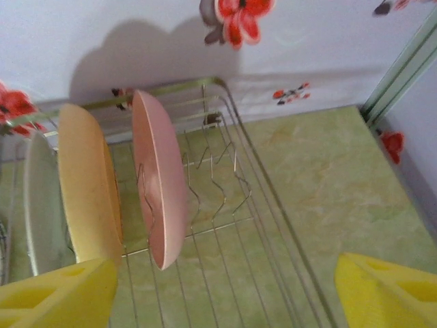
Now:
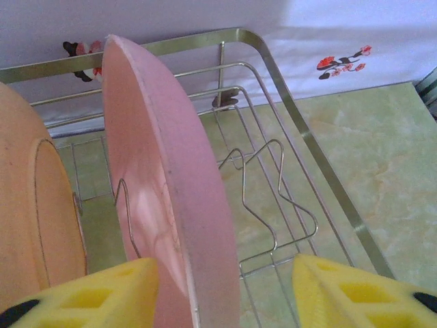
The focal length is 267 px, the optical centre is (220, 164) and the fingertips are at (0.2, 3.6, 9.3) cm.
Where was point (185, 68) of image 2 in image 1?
[182, 101]
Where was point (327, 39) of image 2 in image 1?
[274, 79]
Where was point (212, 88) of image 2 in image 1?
[201, 113]
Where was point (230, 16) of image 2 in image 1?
[205, 69]
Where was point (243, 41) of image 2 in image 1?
[215, 84]
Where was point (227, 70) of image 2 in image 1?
[210, 100]
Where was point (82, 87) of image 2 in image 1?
[120, 113]
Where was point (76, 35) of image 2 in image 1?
[118, 85]
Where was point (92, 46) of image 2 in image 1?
[126, 90]
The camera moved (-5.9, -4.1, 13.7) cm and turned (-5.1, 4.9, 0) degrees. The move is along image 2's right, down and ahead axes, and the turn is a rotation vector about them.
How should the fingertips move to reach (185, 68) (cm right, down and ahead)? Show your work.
Same point in image 1: (182, 101)
Lens distortion: small
Corrected for the turn = (182, 101) rotated by (5.1, -4.9, 0) degrees = (157, 74)
Disparity in x = 157 - 185 = -28 px
Pixels from centre = 157 - 220 = -63 px
Depth = (focal length · move right - pixels from centre · move ahead) / disparity = (267 · (-5.9) - (-63) · 13.7) / (-28) = (-1575.3 - (-863.1)) / (-28) = -712.2 / (-28) = 25.4 cm
Right of the camera = (x - centre x) · depth / focal length = (185 - 220) · 25.4 / 267 = -3.3 cm
Down from the camera = (y - centre y) · depth / focal length = (68 - 164) · 25.4 / 267 = -9.1 cm
From the fingertips = (right, down, depth) - fingertips = (-3.3, -9.1, 25.4) - (0.2, 3.6, 9.3) = (-3.5, -12.7, 16.1) cm
Between the fingers? no
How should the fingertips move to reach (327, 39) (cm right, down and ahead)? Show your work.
Same point in image 1: (274, 79)
Lens distortion: small
Corrected for the turn = (274, 79) rotated by (5.1, -4.9, 0) degrees = (252, 53)
Disparity in x = 252 - 327 = -75 px
Pixels from centre = 252 - 220 = 32 px
Depth = (focal length · move right - pixels from centre · move ahead) / disparity = (267 · (-5.9) - 32 · 13.7) / (-75) = (-1575.3 - 438.4) / (-75) = -2013.7 / (-75) = 26.8 cm
Right of the camera ≈ 10.9 cm
Down from the camera ≈ -12.8 cm
From the fingertips = (right, down, depth) - fingertips = (10.9, -12.8, 26.8) - (0.2, 3.6, 9.3) = (10.7, -16.4, 17.5) cm
Between the fingers? no
